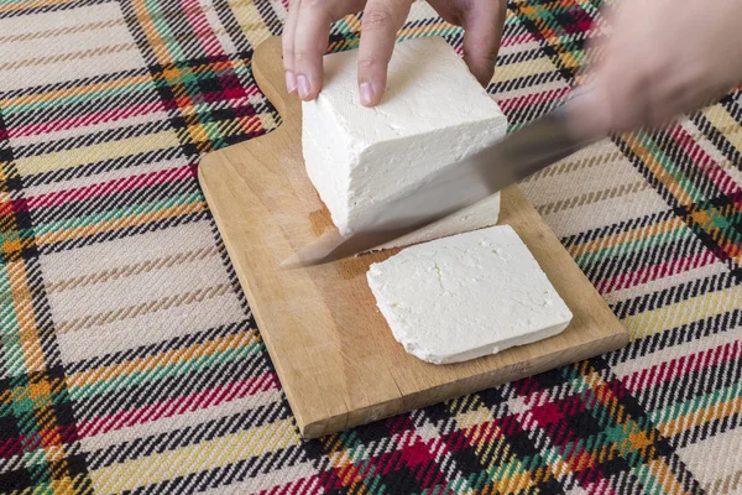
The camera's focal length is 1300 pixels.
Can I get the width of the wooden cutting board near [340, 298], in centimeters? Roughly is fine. 18
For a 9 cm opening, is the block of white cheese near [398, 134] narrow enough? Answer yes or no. No
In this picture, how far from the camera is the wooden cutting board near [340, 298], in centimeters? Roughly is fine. 76
